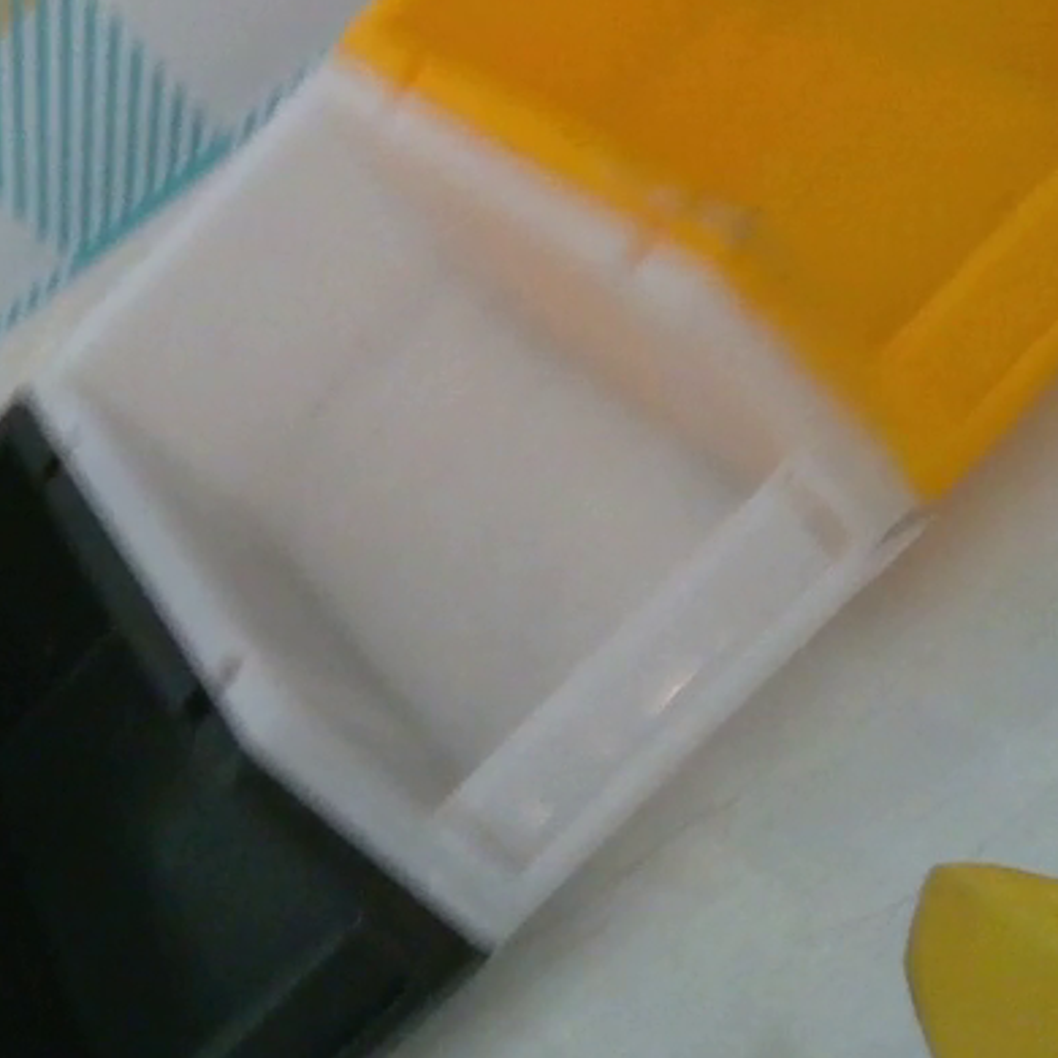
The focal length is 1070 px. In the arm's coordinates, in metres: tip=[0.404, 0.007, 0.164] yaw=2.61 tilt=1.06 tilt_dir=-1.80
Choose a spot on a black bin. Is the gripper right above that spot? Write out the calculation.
Black bin: at (6, 793)
Spot straight below the gripper: (778, 1042)
Error right in the image ≈ -0.219 m
Error up in the image ≈ 0.080 m
Image right, in the arm's axes = (cos(yaw), sin(yaw)) = (cos(2.61), sin(2.61)) = (-0.862, 0.507)
Image up, in the arm's axes = (-sin(yaw), cos(yaw)) = (-0.507, -0.862)
Move = error right * image right + error up * image up = -0.219 * (-0.862, 0.507) + 0.080 * (-0.507, -0.862) = (0.148, -0.180) m
Goal = tip + move = (0.404, 0.007) + (0.148, -0.180) = (0.552, -0.173) m
Length of the move = sqrt(0.148^2 + (-0.180)^2) = 0.233 m
Lined up (within 0.02 m)? 0.233 >= 0.02, so no
